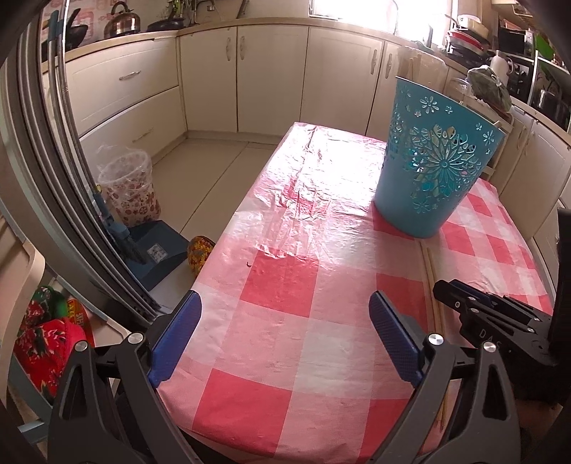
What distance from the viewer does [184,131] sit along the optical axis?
1.25 metres

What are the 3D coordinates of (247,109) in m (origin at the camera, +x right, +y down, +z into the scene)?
(-0.210, -0.705, 1.112)

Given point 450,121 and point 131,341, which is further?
point 450,121

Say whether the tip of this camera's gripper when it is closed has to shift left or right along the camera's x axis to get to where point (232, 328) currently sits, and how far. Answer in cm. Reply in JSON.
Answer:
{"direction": "left", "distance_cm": 3.6}

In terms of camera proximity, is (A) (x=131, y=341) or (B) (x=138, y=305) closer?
(A) (x=131, y=341)

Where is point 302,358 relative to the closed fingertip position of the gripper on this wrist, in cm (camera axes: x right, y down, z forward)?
(1.3, 5.2, 0.3)

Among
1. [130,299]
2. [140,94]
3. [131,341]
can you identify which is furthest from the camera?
[140,94]

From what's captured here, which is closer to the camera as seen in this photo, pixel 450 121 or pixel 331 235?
pixel 450 121

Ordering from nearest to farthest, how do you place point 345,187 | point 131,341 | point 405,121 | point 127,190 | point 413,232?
1. point 131,341
2. point 405,121
3. point 413,232
4. point 345,187
5. point 127,190

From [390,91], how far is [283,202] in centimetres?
106.2

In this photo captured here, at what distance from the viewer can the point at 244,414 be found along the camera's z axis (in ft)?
0.33

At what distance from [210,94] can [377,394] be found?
141.6 centimetres

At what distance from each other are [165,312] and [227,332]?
53.9 centimetres

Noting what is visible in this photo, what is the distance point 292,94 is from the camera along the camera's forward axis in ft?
3.28

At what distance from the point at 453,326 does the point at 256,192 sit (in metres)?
0.26

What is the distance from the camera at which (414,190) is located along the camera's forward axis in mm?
191

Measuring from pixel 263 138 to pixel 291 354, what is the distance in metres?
1.29

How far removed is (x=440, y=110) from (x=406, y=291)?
16.5cm

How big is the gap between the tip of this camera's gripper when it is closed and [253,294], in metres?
0.04

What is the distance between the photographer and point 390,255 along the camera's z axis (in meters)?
0.20

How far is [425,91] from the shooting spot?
12.7 cm

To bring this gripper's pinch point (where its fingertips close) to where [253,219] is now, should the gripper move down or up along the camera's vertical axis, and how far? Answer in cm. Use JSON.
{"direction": "up", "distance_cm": 4.7}

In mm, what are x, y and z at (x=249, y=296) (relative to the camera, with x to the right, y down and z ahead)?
(-26, 49, 163)

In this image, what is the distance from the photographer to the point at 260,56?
0.86 m

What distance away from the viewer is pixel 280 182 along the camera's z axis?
0.27 meters

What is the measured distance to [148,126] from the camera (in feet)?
2.98

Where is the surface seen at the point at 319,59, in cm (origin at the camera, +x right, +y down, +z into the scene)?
(17.4, -85.5, 82.8)
